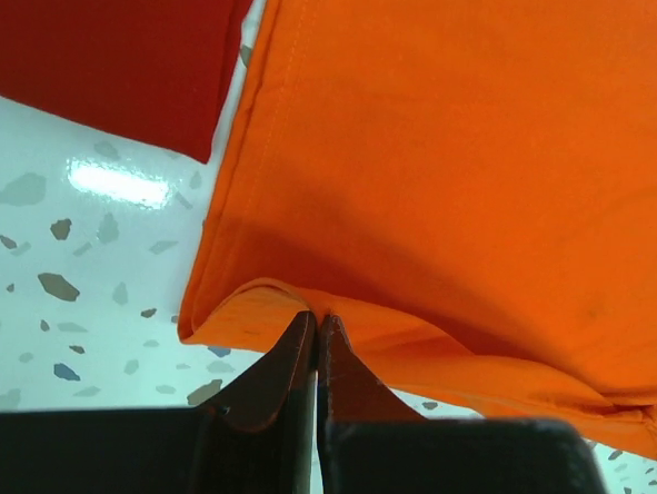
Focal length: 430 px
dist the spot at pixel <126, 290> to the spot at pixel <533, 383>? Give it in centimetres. Somewhere around 28.3 centimetres.
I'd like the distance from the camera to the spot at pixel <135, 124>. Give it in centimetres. 19.4 centimetres, roughly.
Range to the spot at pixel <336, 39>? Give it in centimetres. I'd estimate 20.8 centimetres.
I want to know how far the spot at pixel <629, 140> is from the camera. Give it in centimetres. Its depth is about 26.0 centimetres.
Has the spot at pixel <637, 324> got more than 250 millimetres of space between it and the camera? Yes.
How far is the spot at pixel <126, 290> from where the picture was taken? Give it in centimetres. 24.0 centimetres or so.
